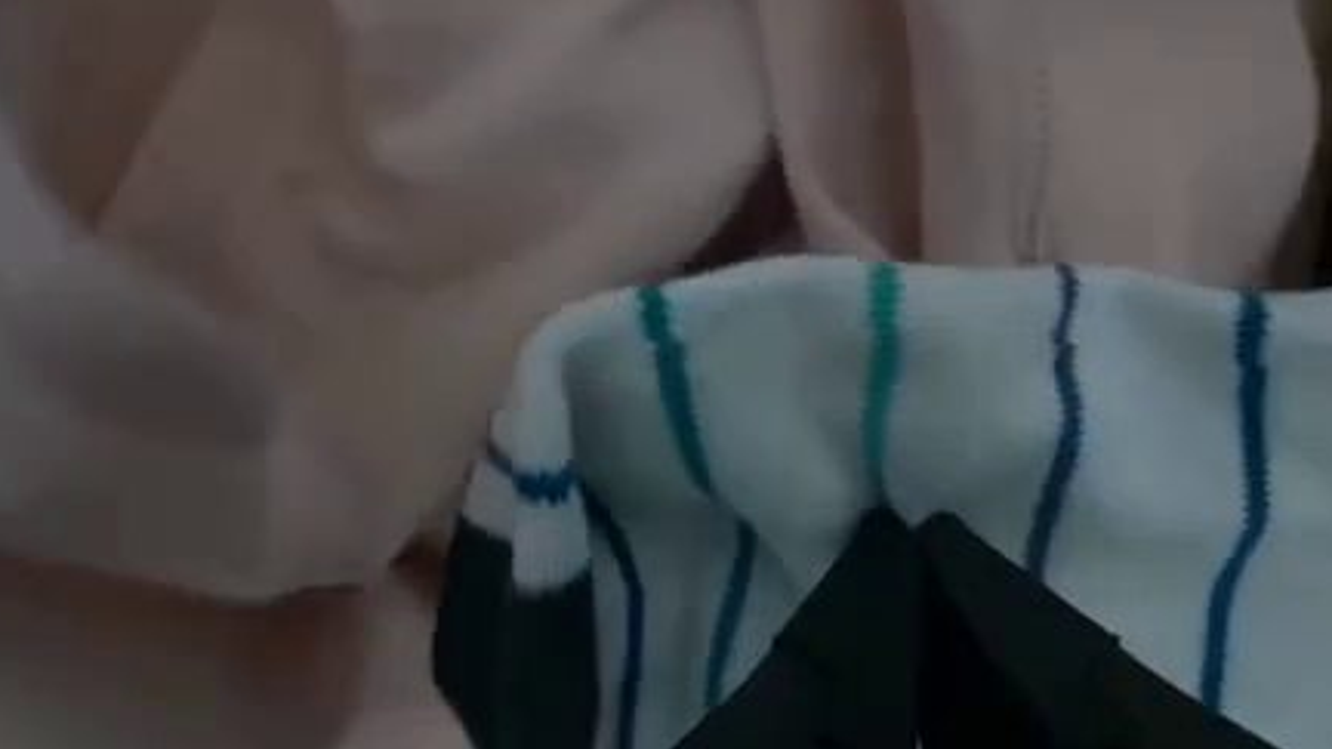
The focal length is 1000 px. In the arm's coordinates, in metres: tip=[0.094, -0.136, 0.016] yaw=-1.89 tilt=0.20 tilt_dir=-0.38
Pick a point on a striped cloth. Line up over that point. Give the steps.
Striped cloth: at (886, 451)
Going straight down, the gripper lands at: (905, 527)
Offset right in the picture ≈ -0.003 m
Offset up in the picture ≈ 0.010 m
Picture right, in the arm's axes = (cos(yaw), sin(yaw)) = (cos(-1.89), sin(-1.89)) = (-0.314, -0.949)
Picture up, in the arm's axes = (-sin(yaw), cos(yaw)) = (0.949, -0.314)
Move = offset right × picture right + offset up × picture up = -0.003 × (-0.314, -0.949) + 0.010 × (0.949, -0.314) = (0.010, 0.000) m
Goal = tip + move = (0.094, -0.136) + (0.010, 0.000) = (0.104, -0.136) m
Distance to move = √(0.010² + 0.000²) = 0.010 m
Lined up already (within 0.02 m)? 0.010 < 0.02, so yes
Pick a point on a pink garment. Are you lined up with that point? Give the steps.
Pink garment: at (439, 220)
Going straight down, the gripper lands at: (905, 527)
Offset right in the picture ≈ -0.054 m
Offset up in the picture ≈ 0.035 m
Picture right, in the arm's axes = (cos(yaw), sin(yaw)) = (cos(-1.89), sin(-1.89)) = (-0.314, -0.949)
Picture up, in the arm's axes = (-sin(yaw), cos(yaw)) = (0.949, -0.314)
Move = offset right × picture right + offset up × picture up = -0.054 × (-0.314, -0.949) + 0.035 × (0.949, -0.314) = (0.050, 0.040) m
Goal = tip + move = (0.094, -0.136) + (0.050, 0.040) = (0.144, -0.096) m
Distance to move = √(0.050² + 0.040²) = 0.064 m
Lined up (within 0.02 m)? 0.064 ≥ 0.02, so no
